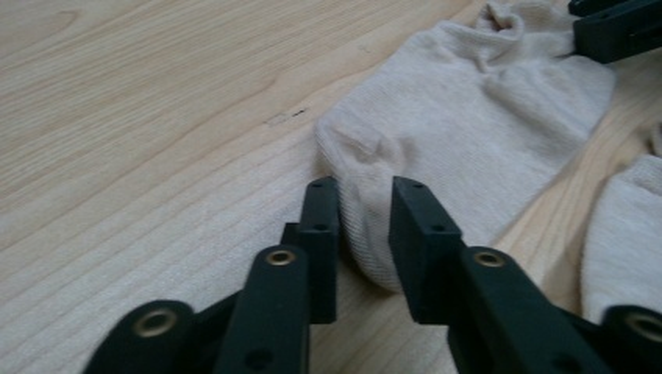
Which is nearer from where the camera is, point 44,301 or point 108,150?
point 44,301

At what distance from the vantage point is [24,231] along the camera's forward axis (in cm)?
10.7

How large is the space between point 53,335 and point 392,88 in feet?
0.445

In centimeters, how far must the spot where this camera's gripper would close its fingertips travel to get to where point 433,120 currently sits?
4.5

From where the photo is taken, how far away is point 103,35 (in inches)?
6.09

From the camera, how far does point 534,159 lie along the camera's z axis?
12.1 cm

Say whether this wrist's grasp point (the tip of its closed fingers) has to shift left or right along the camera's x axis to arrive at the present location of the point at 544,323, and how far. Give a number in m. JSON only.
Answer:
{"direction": "right", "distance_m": 0.023}

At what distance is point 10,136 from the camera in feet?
0.406

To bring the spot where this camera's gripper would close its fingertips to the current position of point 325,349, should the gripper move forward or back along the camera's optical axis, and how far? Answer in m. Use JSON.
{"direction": "back", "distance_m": 0.018}

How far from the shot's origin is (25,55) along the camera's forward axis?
14.5 cm

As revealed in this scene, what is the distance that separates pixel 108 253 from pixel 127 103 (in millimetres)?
64

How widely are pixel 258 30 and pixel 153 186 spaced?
0.093m

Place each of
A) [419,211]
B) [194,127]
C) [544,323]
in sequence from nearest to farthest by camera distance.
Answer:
1. [544,323]
2. [419,211]
3. [194,127]

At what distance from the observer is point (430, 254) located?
0.234ft

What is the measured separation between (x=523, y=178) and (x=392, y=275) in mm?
59

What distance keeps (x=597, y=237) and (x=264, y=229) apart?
116 millimetres

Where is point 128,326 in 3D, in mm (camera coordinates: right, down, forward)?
(-34, 23, 56)

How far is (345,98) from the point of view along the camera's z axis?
130mm

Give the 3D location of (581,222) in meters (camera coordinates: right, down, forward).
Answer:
(0.091, 0.013, 0.123)

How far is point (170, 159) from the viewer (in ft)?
0.406

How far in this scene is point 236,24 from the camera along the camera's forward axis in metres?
0.165

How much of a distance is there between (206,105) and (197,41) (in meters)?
0.041

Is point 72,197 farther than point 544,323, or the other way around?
point 72,197

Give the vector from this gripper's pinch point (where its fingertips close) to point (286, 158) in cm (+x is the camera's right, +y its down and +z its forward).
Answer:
(-2.6, -1.8, 1.4)

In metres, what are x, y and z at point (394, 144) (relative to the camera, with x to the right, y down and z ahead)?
(0.022, -0.015, 0.116)

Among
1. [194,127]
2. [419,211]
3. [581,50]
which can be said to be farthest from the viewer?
[581,50]

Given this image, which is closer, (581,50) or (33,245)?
(33,245)
